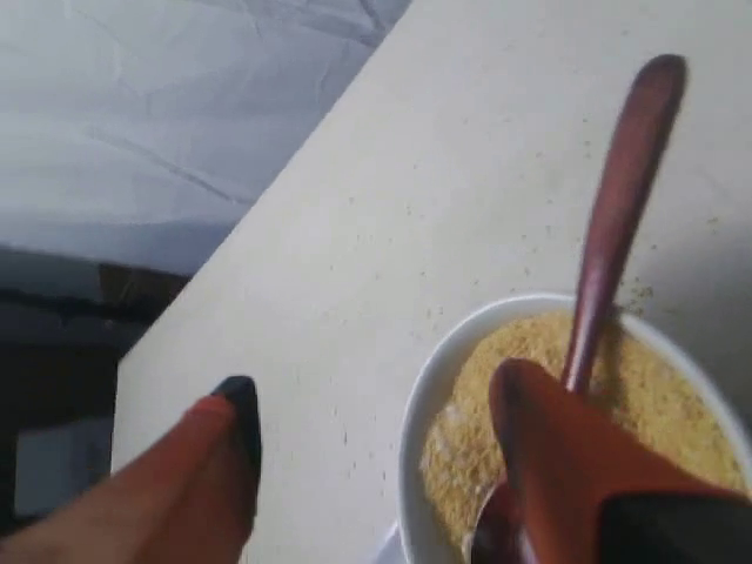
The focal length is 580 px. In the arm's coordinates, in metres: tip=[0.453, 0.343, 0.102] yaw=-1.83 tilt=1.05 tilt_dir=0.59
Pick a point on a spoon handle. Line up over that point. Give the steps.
Spoon handle: pixel (617, 200)
Going straight down, the gripper lands at: (667, 420)
Error right in the image ≈ 0.024 m (measured parallel to the ground, though from here the point appears left of the landing spot)
Error up in the image ≈ 0.055 m
Image right, in the arm's axes = (cos(yaw), sin(yaw)) = (cos(-1.83), sin(-1.83)) = (-0.256, -0.967)
Image up, in the arm's axes = (-sin(yaw), cos(yaw)) = (0.967, -0.256)
Move = error right × image right + error up × image up = 0.024 × (-0.256, -0.967) + 0.055 × (0.967, -0.256) = (0.047, -0.037) m
New position = tip + move = (0.453, 0.343) + (0.047, -0.037) = (0.500, 0.306) m
Length of the move = √(0.047² + (-0.037)²) = 0.060 m
Lined up to begin with (within 0.02 m)? 0.060 ≥ 0.02, so no
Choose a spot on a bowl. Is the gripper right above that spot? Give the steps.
Bowl: pixel (425, 400)
Going straight down, the gripper lands at: (667, 420)
Error right in the image ≈ -0.062 m
Error up in the image ≈ 0.005 m
Image right, in the arm's axes = (cos(yaw), sin(yaw)) = (cos(-1.83), sin(-1.83)) = (-0.256, -0.967)
Image up, in the arm's axes = (-sin(yaw), cos(yaw)) = (0.967, -0.256)
Move = error right × image right + error up × image up = -0.062 × (-0.256, -0.967) + 0.005 × (0.967, -0.256) = (0.021, 0.059) m
New position = tip + move = (0.453, 0.343) + (0.021, 0.059) = (0.474, 0.402) m
Length of the move = √(0.021² + 0.059²) = 0.063 m
Lined up (within 0.02 m)? 0.063 ≥ 0.02, so no
